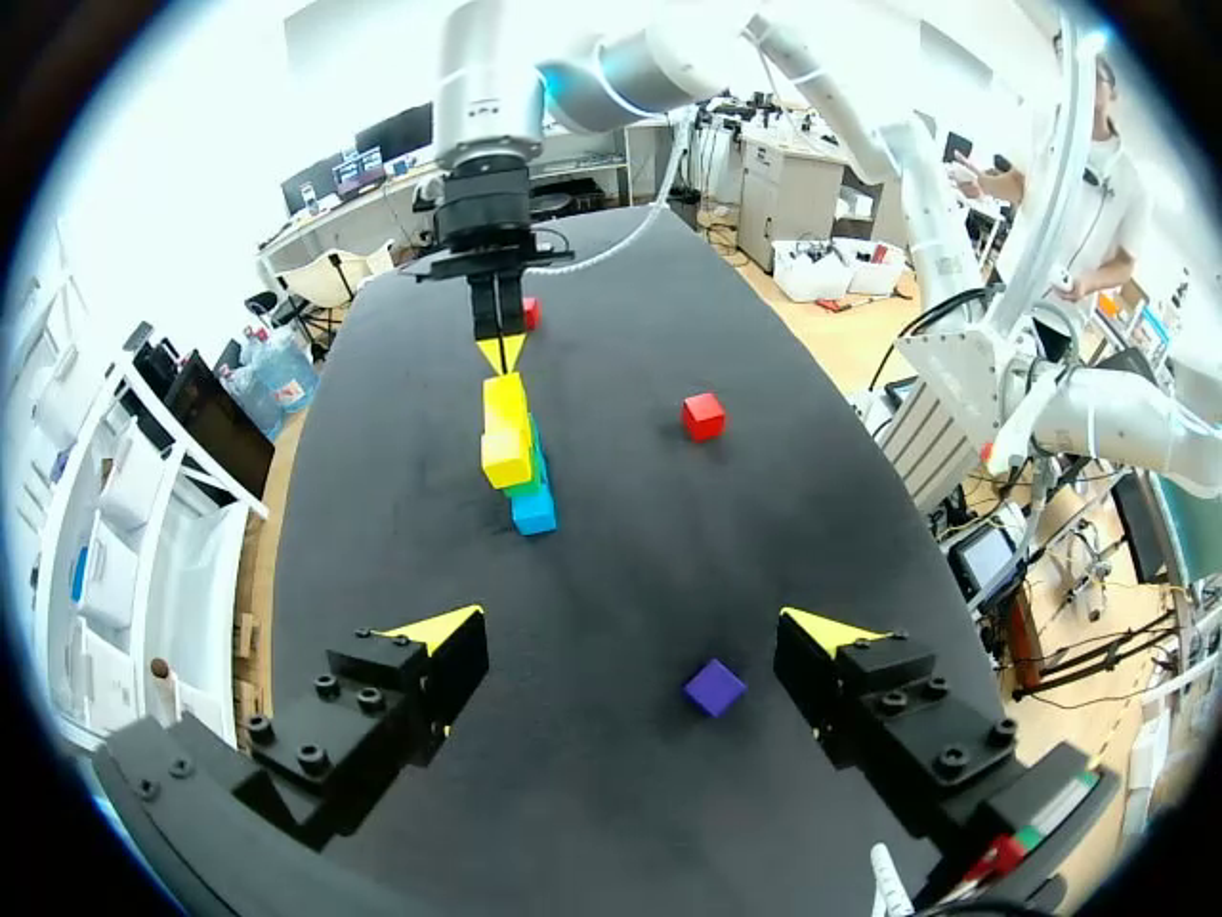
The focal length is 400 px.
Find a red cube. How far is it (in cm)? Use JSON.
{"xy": [701, 409], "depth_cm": 36.8}
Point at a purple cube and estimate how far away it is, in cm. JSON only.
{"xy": [715, 688], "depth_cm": 23.4}
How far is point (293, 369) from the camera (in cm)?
146.7
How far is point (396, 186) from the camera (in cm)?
158.7
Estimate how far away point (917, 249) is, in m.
0.472
